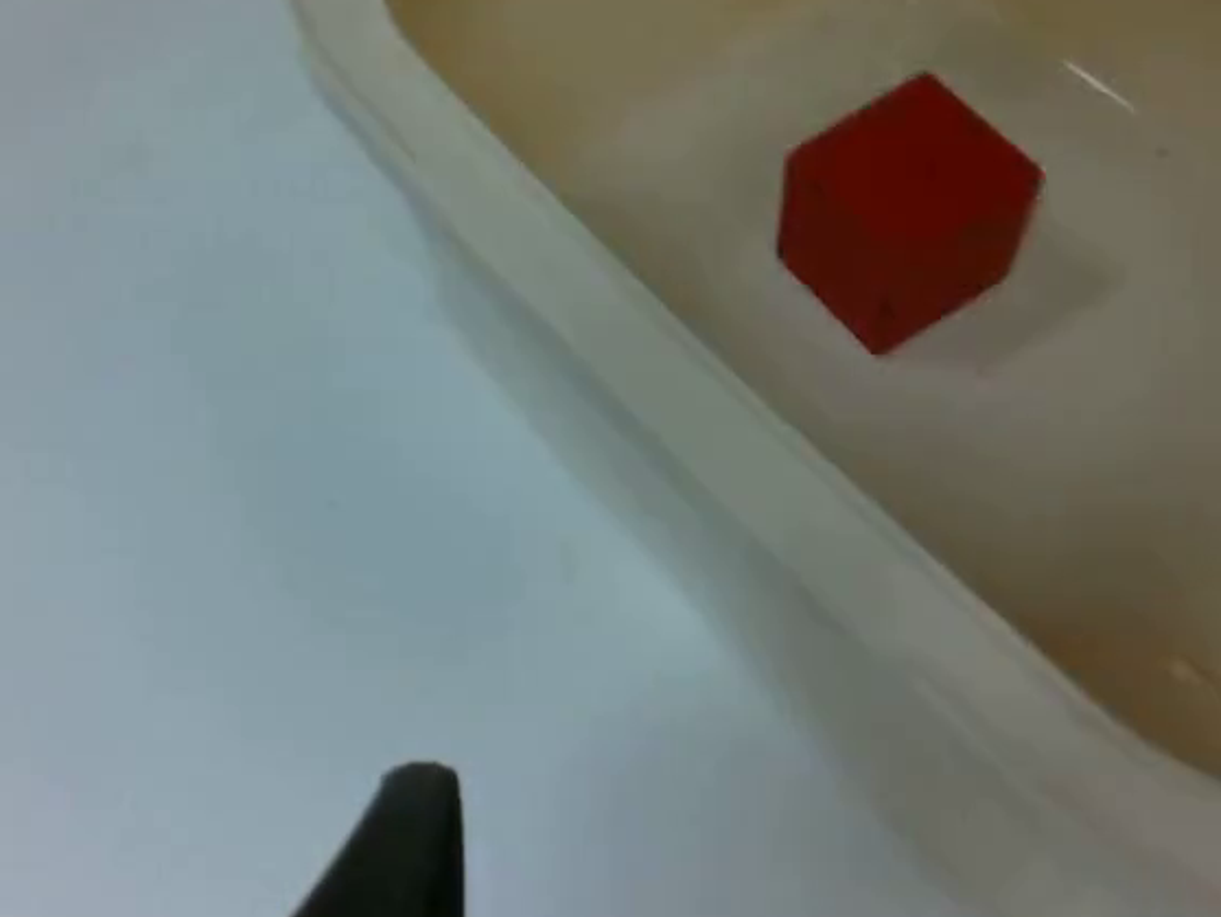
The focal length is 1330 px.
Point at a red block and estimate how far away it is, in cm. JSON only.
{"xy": [906, 202], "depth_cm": 35.5}
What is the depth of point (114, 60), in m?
0.50
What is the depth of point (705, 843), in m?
0.34
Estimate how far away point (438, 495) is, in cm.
39.8
